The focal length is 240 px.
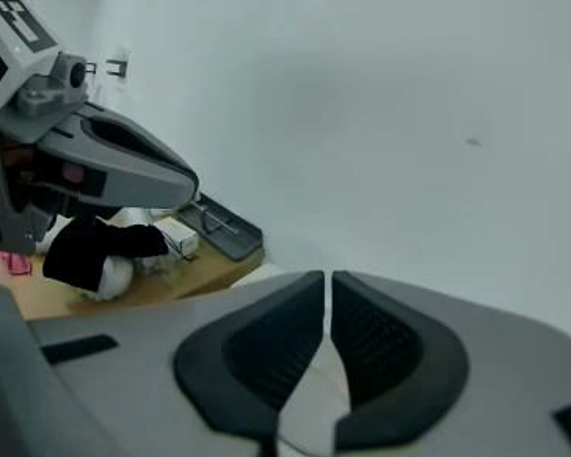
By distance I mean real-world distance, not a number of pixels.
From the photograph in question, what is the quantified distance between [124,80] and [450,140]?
5.566 ft

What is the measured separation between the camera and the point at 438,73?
0.287 meters

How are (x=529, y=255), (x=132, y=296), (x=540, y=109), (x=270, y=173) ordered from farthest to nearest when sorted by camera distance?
(x=270, y=173) → (x=132, y=296) → (x=529, y=255) → (x=540, y=109)

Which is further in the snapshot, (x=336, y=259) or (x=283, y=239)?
(x=283, y=239)

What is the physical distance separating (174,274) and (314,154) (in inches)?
16.68

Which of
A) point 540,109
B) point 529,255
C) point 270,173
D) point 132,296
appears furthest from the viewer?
point 270,173

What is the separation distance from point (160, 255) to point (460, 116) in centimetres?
67.0

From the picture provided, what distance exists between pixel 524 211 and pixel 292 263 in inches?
20.31

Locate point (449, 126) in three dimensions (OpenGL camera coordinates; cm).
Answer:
(27.5, 15.8, -31.1)

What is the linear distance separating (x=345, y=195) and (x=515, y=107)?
0.356 m

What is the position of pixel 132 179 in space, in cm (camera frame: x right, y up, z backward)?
(-8.1, 2.1, -11.6)

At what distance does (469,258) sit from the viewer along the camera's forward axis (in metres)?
0.364

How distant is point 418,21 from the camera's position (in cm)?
26.8

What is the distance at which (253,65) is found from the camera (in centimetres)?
52.1

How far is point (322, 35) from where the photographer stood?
0.386 meters

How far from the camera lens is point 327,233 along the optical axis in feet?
1.750

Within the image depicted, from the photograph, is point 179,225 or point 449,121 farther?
point 179,225

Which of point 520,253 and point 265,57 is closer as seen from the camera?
point 520,253

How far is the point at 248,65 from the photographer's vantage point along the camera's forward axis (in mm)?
532

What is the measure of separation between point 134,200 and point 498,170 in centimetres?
46.3

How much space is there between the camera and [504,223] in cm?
30.8

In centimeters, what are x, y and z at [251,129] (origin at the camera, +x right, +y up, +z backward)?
(-9.5, 25.3, -58.5)

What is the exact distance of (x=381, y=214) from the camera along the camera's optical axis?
440mm
